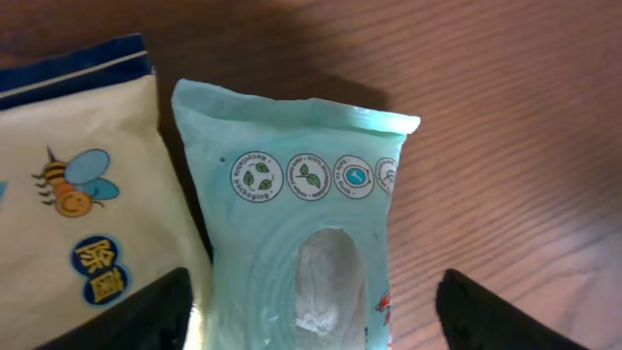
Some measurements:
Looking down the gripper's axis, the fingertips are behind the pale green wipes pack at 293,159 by 1.3 cm.
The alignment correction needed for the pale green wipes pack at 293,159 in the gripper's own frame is 0.5 cm left and 3.6 cm up.
